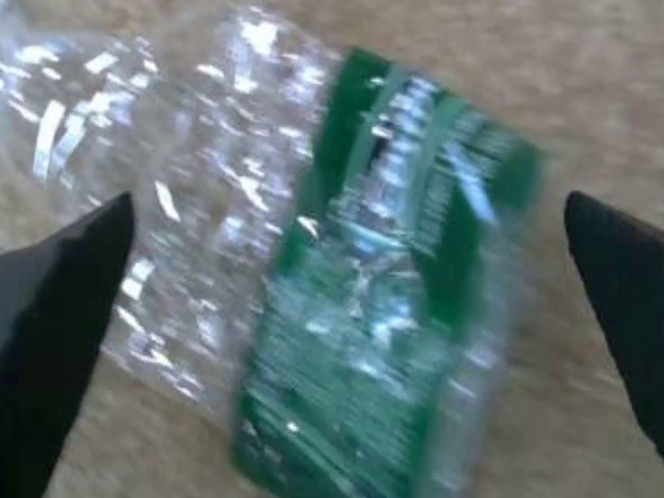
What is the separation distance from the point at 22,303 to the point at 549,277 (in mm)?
117

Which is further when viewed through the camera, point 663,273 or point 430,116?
point 430,116

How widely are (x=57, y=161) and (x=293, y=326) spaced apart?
0.076 m

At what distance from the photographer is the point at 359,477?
12.1 cm

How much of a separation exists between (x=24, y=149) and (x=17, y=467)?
88 mm

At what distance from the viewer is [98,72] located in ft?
0.492

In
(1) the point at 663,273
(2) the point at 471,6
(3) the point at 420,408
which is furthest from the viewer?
(2) the point at 471,6

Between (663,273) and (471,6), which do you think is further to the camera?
(471,6)

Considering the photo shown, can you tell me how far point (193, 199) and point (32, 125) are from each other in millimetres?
46

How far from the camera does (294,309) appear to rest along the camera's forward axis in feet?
0.416

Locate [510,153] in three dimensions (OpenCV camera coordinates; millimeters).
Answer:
(39, -16, 121)

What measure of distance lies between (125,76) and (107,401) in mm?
69

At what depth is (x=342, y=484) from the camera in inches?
4.82

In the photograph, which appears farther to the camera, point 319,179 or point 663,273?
point 319,179

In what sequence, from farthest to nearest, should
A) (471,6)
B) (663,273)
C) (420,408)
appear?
(471,6) > (420,408) > (663,273)

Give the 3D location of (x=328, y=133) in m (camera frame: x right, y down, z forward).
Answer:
(-0.001, -0.021, 0.130)

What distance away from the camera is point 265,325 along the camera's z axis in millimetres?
129

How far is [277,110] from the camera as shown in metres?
0.142

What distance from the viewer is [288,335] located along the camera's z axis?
0.416ft

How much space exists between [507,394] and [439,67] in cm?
6.6

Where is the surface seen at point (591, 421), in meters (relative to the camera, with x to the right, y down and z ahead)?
(0.062, 0.031, 0.135)

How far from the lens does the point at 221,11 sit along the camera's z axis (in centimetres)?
15.3

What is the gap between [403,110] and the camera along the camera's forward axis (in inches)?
4.89
